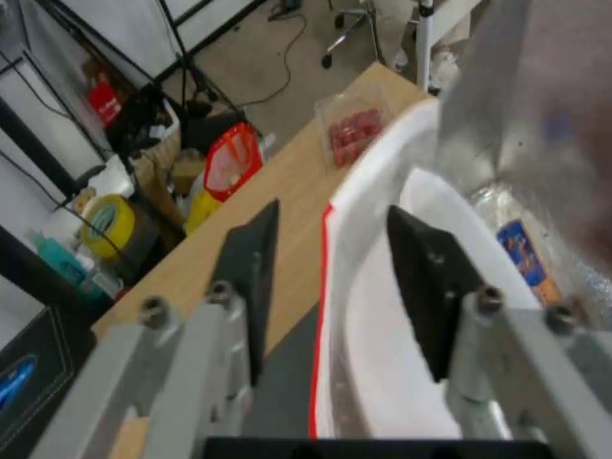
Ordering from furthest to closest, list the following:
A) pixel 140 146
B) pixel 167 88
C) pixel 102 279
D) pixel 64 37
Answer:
1. pixel 167 88
2. pixel 64 37
3. pixel 140 146
4. pixel 102 279

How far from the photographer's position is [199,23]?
2594 mm

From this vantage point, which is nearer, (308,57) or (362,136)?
(362,136)

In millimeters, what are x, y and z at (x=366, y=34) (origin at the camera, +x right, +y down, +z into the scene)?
(412, -998, 2195)

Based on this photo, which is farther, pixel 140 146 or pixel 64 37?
pixel 64 37

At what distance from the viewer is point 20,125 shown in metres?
0.930

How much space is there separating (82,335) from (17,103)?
1.066 meters

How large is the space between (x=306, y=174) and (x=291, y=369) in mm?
275

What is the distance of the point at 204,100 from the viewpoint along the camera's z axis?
6.991 ft

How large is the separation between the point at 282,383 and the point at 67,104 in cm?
147.4

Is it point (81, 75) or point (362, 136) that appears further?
point (81, 75)

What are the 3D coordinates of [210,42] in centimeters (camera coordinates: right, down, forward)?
(-79.5, -116.5, 266.7)

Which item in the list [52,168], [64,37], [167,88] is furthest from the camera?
[167,88]

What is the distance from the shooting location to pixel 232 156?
5.063 ft

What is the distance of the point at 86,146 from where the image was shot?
146.2 centimetres

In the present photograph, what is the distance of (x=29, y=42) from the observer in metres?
1.334

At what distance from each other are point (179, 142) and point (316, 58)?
3.315ft

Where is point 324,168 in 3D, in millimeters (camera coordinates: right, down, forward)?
(34, -85, 602)

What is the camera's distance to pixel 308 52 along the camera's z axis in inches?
88.87

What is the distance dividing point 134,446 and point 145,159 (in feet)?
4.398

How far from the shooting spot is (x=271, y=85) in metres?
2.187

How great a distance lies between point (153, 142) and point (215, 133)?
1.154 feet

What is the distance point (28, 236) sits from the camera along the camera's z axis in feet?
2.337
